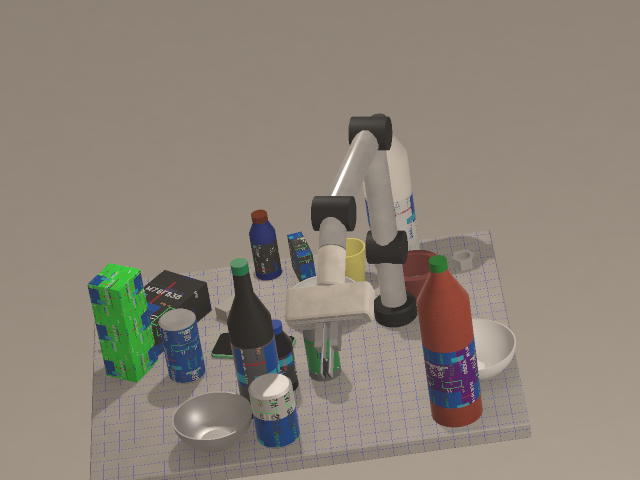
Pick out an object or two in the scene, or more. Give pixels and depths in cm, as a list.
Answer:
- box (301, 256): 487.1 cm
- bottle (250, 331): 448.5 cm

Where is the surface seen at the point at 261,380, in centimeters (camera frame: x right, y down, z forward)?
(-9.9, 23.8, 449.2)

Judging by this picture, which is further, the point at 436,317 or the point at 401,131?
the point at 401,131

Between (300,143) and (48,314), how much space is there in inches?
36.67

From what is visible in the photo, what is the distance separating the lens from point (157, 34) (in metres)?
7.716

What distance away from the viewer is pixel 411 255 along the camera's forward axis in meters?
4.876

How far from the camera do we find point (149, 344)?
474.0 cm

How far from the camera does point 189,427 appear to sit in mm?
4563

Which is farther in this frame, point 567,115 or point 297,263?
point 567,115

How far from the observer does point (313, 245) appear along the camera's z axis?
6647 millimetres

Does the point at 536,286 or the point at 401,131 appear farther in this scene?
the point at 401,131

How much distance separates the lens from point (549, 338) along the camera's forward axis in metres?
6.175

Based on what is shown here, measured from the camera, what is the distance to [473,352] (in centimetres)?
444.2

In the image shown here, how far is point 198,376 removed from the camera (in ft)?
15.429

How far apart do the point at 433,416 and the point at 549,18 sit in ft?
10.319

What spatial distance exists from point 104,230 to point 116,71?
0.852 m

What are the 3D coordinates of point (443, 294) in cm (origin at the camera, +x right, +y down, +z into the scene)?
(20.3, 9.0, 436.7)

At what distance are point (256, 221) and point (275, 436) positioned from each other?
0.547 metres
